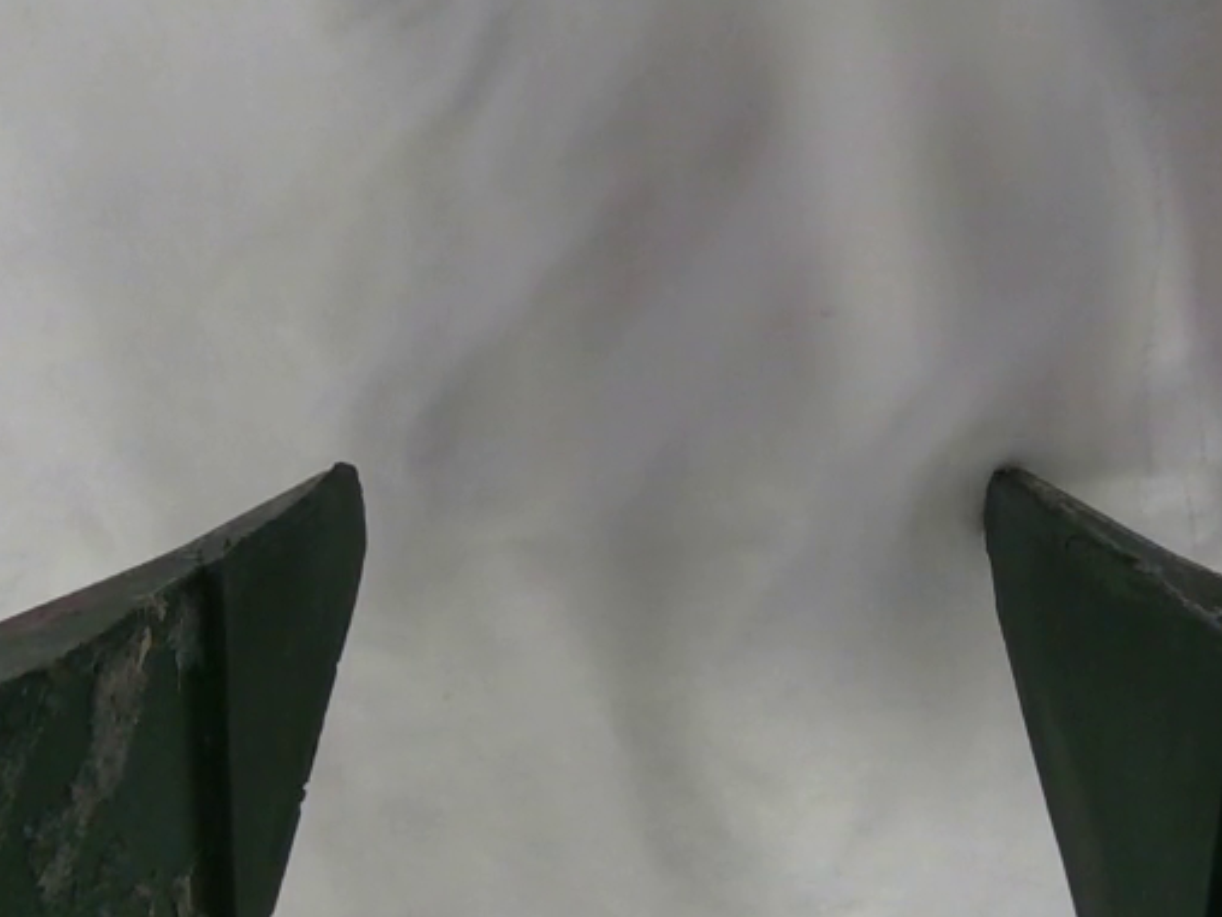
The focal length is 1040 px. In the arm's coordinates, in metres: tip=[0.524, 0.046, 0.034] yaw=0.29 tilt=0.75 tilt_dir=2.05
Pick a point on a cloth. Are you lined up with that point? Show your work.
Cloth: at (691, 559)
Where the gripper would land if lowered straight down: (683, 477)
Gap right in the picture ≈ 0.001 m
Gap up in the picture ≈ -0.014 m
Picture right, in the arm's axes = (cos(yaw), sin(yaw)) = (cos(0.29), sin(0.29)) = (0.958, 0.286)
Picture up, in the arm's axes = (-sin(yaw), cos(yaw)) = (-0.286, 0.958)
Move = gap right * picture right + gap up * picture up = 0.001 * (0.958, 0.286) + (-0.014) * (-0.286, 0.958) = (0.005, -0.013) m
New position = tip + move = (0.524, 0.046) + (0.005, -0.013) = (0.529, 0.033) m
Distance to move = sqrt(0.005^2 + (-0.013)^2) = 0.014 m
Lined up (within 0.02 m)? 0.014 < 0.02, so yes
